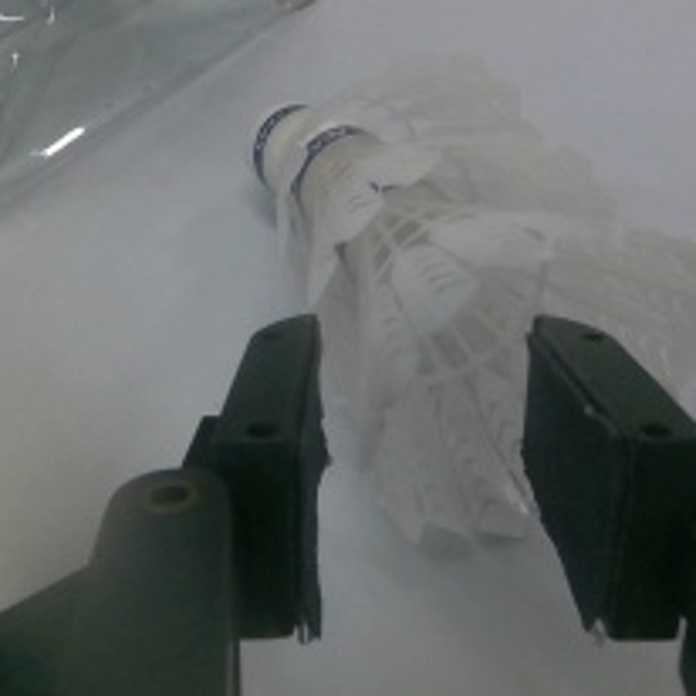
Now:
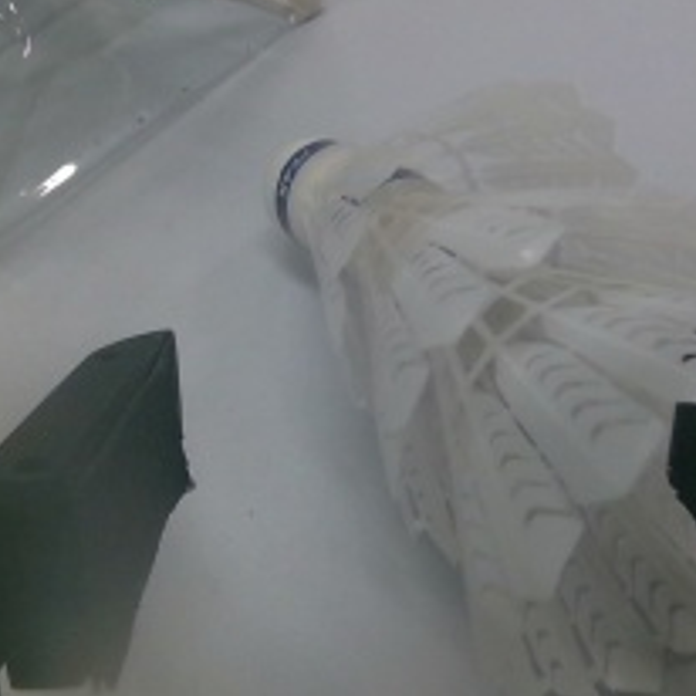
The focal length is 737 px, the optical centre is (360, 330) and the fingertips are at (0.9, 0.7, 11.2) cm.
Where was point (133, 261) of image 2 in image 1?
[133, 206]
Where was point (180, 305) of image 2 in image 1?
[172, 243]
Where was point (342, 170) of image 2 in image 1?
[308, 127]
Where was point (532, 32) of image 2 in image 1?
[497, 23]
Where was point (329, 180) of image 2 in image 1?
[295, 137]
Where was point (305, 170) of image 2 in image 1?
[278, 129]
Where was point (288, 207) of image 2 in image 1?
[263, 160]
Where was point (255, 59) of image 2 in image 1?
[252, 39]
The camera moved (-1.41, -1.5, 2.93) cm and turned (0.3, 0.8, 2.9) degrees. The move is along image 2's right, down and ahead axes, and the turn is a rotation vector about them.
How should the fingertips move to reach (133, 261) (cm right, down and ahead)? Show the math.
In image 1: (133, 206)
Lens distortion: small
With the camera's turn undone = (133, 206) rotated by (-0.3, -0.8, -2.9) degrees = (116, 221)
Disparity in y = 221 - 261 = -40 px
Pixels from centre = 221 - 330 = -109 px
Depth = (focal length × move down - pixels from centre × move ahead) / disparity = (737 × (-1.5) - (-109) × 2.93) / (-40) = (-1105.5 - (-319.37)) / (-40) = -786.13 / (-40) = 19.7 cm
Right of the camera = (x - centre x) × depth / focal length = (133 - 360) × 19.7 / 737 = -6.1 cm
Down from the camera = (y - centre y) × depth / focal length = (261 - 330) × 19.7 / 737 = -1.8 cm
Offset = (right, down, depth) - fingertips = (-6.1, -1.8, 19.7) - (0.9, 0.7, 11.2) = (-7.0, -2.5, 8.5) cm
Between the fingers? no
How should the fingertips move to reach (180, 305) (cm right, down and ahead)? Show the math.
In image 1: (172, 243)
Lens distortion: small
With the camera's turn undone = (172, 243) rotated by (-0.3, -0.8, -2.9) degrees = (157, 257)
Disparity in y = 257 - 305 = -48 px
Pixels from centre = 257 - 330 = -73 px
Depth = (focal length × move down - pixels from centre × move ahead) / disparity = (737 × (-1.5) - (-73) × 2.93) / (-48) = (-1105.5 - (-213.89)) / (-48) = -891.61 / (-48) = 18.6 cm
Right of the camera = (x - centre x) × depth / focal length = (180 - 360) × 18.6 / 737 = -4.5 cm
Down from the camera = (y - centre y) × depth / focal length = (305 - 330) × 18.6 / 737 = -0.6 cm
Offset = (right, down, depth) - fingertips = (-4.5, -0.6, 18.6) - (0.9, 0.7, 11.2) = (-5.4, -1.3, 7.4) cm
Between the fingers? no
